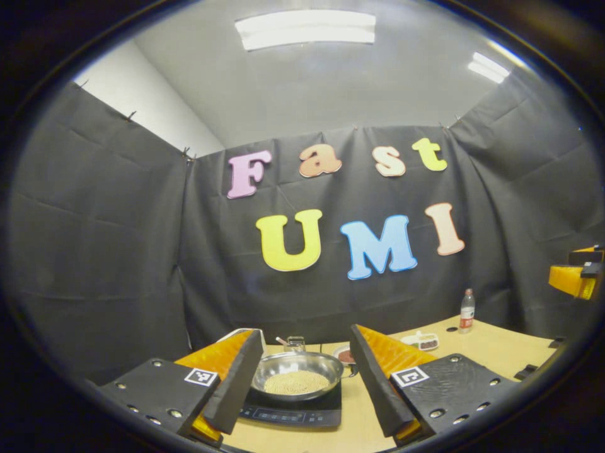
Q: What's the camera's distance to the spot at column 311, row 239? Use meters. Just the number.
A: 1.020
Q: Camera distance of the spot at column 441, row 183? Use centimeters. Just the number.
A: 99.6
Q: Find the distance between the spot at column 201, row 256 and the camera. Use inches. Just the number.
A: 41.2
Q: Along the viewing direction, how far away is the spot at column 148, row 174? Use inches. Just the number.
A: 37.0
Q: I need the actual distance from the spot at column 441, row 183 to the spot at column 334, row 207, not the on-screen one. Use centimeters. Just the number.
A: 70.3
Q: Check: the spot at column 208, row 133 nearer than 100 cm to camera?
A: Nope
